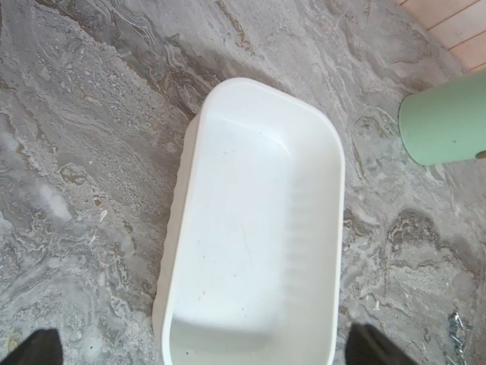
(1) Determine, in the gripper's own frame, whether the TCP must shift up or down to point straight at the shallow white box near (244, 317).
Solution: down
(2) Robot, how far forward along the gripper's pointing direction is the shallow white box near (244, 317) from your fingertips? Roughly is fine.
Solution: 0.15 meters
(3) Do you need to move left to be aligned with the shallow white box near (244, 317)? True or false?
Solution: false
